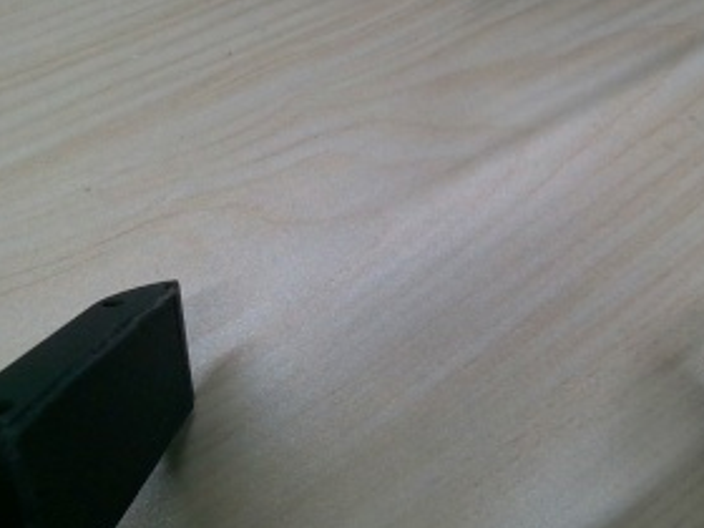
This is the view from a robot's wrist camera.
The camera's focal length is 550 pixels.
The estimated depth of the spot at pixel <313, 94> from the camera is 132 mm.
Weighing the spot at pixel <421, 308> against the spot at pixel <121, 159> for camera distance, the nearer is the spot at pixel <421, 308>.
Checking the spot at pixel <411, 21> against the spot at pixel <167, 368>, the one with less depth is the spot at pixel <167, 368>.
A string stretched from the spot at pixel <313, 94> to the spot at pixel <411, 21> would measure 34 mm.
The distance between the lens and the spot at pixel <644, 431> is 89 mm.
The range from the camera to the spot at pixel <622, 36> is 132 mm.
